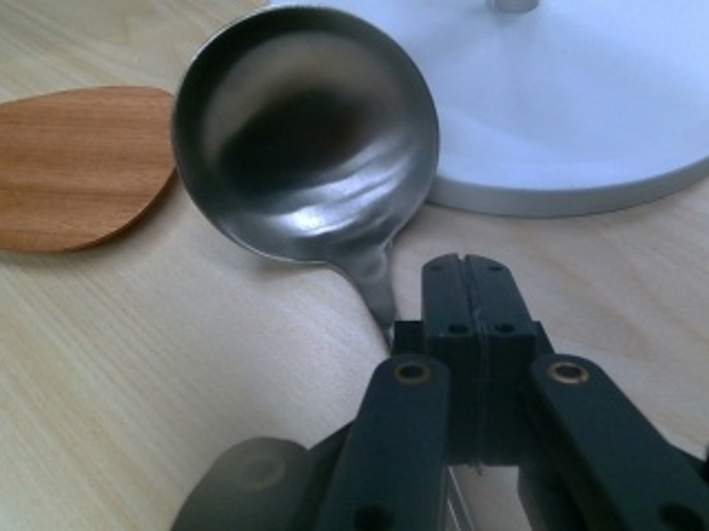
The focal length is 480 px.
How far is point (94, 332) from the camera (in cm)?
13.8
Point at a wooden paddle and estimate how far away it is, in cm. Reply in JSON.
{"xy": [60, 155], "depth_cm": 16.4}
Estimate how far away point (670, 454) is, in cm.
5.4
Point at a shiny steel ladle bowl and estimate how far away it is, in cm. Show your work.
Location: (309, 140)
Endpoints: (194, 63), (418, 206)
Size in the image = √((418 − 194)² + (206 − 63)²) = 266 px
Actual size ≈ 6.8 cm
Distance = focal length × actual size ÷ size in the image = 480 × 6.8 ÷ 266 = 12.3 cm
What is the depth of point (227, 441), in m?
0.122
